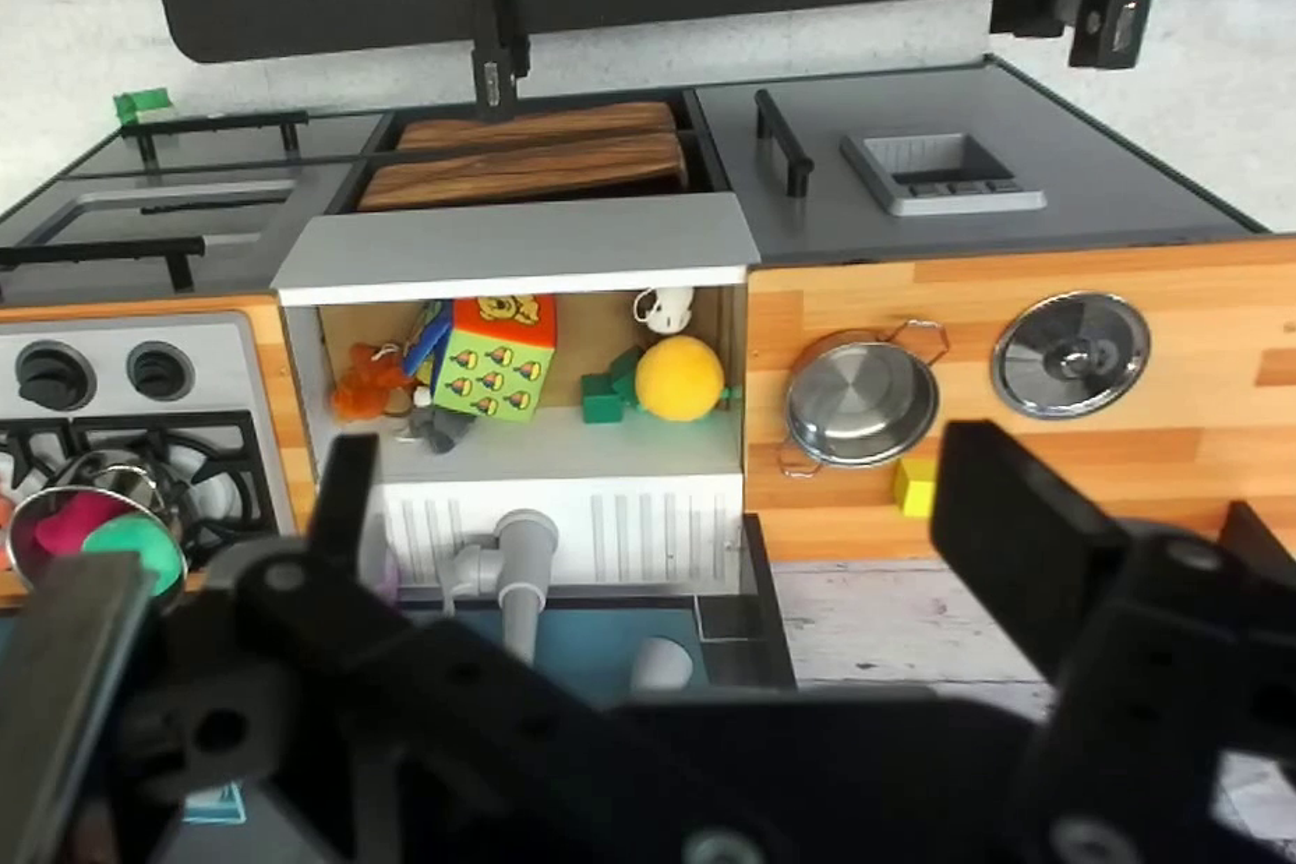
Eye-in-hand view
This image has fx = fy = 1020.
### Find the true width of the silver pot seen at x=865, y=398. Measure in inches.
Approximately 4.2 inches.

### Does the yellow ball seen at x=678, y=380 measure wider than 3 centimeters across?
Yes.

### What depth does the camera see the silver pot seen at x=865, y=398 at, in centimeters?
I'd estimate 73.4 centimeters.

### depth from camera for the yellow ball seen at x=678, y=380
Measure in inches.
31.0 inches from the camera.

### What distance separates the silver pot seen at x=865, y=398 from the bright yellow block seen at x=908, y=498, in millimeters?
Straight line: 94 millimeters.

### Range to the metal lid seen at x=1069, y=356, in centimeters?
72.2 centimeters from the camera.

